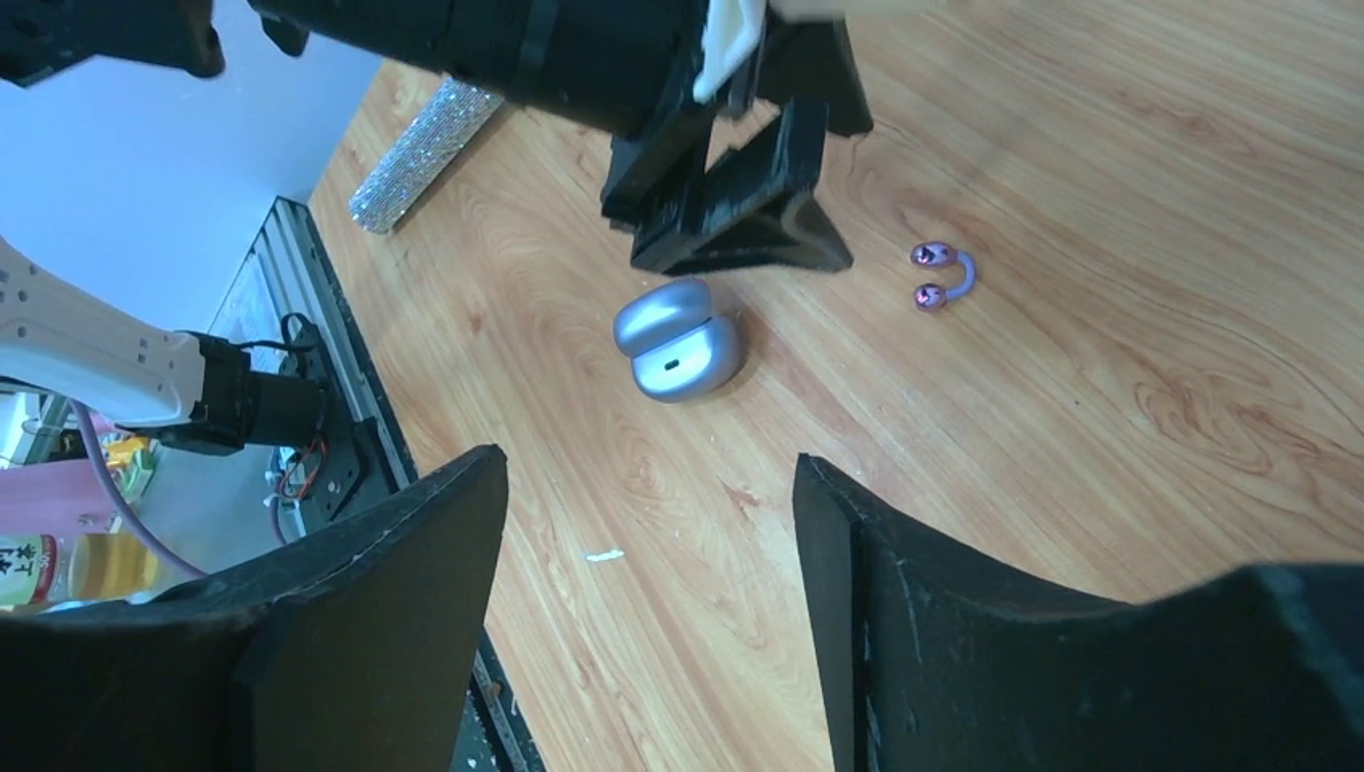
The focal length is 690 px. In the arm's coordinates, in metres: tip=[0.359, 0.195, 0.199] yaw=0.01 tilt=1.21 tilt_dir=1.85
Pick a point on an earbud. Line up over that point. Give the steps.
Earbud: at (935, 256)
Going straight down, the gripper lands at: (916, 506)
Error right in the image ≈ 0.020 m
Error up in the image ≈ 0.106 m
Image right, in the arm's axes = (cos(yaw), sin(yaw)) = (cos(0.01), sin(0.01)) = (1.000, 0.010)
Image up, in the arm's axes = (-sin(yaw), cos(yaw)) = (-0.010, 1.000)
Move = error right × image right + error up × image up = 0.020 × (1.000, 0.010) + 0.106 × (-0.010, 1.000) = (0.019, 0.106) m
Goal = tip + move = (0.359, 0.195) + (0.019, 0.106) = (0.378, 0.301) m
Distance to move = √(0.019² + 0.106²) = 0.108 m
Lined up to begin with (within 0.02 m)? 0.108 ≥ 0.02, so no
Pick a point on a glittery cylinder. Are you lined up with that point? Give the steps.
Glittery cylinder: at (462, 105)
Going straight down, the gripper lands at: (916, 506)
Error right in the image ≈ -0.295 m
Error up in the image ≈ 0.303 m
Image right, in the arm's axes = (cos(yaw), sin(yaw)) = (cos(0.01), sin(0.01)) = (1.000, 0.010)
Image up, in the arm's axes = (-sin(yaw), cos(yaw)) = (-0.010, 1.000)
Move = error right × image right + error up × image up = -0.295 × (1.000, 0.010) + 0.303 × (-0.010, 1.000) = (-0.298, 0.300) m
Goal = tip + move = (0.359, 0.195) + (-0.298, 0.300) = (0.061, 0.495) m
Distance to move = √((-0.298)² + 0.300²) = 0.423 m
Lined up (within 0.02 m)? 0.423 ≥ 0.02, so no
